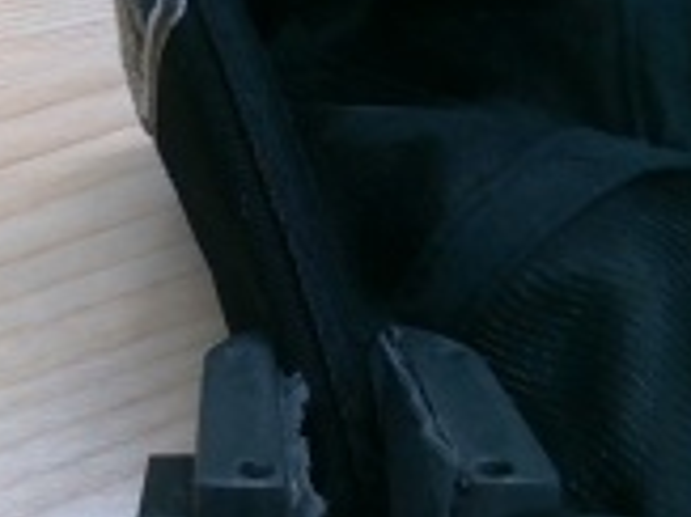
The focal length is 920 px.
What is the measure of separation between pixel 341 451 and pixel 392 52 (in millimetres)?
104

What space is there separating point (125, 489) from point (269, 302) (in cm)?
4.9

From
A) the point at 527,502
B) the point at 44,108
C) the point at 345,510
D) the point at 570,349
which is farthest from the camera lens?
the point at 44,108

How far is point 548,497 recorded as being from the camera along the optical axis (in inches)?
2.96

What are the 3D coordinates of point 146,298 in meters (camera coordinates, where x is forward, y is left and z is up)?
(0.150, 0.033, -0.007)

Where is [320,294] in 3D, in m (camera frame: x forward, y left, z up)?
(0.098, 0.003, -0.004)

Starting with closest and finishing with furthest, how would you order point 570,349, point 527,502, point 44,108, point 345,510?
point 527,502, point 345,510, point 570,349, point 44,108

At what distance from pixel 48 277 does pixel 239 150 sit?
66 millimetres

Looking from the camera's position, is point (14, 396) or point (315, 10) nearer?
point (14, 396)

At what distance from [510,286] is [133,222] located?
0.069 m

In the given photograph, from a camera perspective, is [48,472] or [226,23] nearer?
[226,23]

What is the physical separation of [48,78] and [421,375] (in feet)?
0.372

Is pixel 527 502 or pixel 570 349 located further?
pixel 570 349

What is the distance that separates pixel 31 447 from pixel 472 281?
6.8 cm

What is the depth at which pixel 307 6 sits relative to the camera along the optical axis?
0.179m

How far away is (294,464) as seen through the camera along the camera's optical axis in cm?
8.4

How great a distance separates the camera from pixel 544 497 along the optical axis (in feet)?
0.247

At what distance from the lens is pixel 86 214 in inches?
6.22

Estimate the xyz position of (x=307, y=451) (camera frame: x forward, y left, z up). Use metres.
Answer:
(0.095, 0.004, -0.020)

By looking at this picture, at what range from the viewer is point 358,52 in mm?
180

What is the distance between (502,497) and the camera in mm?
75

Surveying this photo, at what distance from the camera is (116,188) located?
16.2 centimetres

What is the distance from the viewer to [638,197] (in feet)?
0.444
